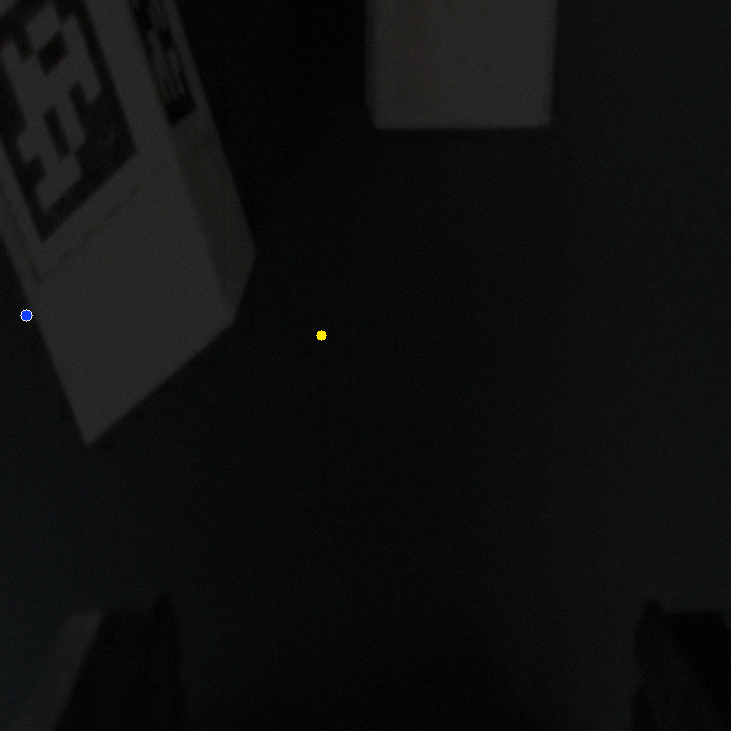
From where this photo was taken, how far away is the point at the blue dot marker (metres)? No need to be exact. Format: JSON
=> {"result_m": 0.13}
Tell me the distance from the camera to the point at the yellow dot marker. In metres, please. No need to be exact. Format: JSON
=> {"result_m": 0.13}
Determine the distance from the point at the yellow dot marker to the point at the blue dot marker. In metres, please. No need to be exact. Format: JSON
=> {"result_m": 0.07}
